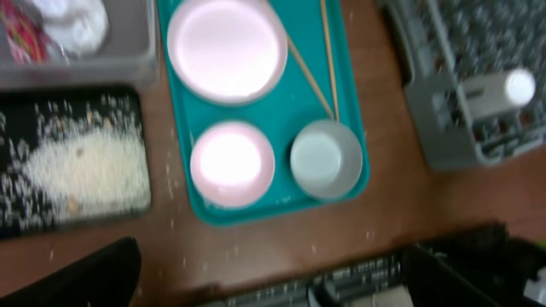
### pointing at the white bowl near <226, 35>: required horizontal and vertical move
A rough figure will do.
8 centimeters left and 5 centimeters up in the gripper's frame.

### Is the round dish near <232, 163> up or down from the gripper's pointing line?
In the gripper frame, pointing straight at the round dish near <232, 163> requires the gripper to move down.

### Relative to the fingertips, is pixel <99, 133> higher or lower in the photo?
Pixel <99, 133> is higher in the photo.

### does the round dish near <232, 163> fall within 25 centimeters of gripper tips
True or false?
False.

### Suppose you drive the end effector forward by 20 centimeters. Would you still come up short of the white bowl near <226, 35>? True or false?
True.

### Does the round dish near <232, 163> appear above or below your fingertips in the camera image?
The round dish near <232, 163> appears above the fingertips in the camera image.

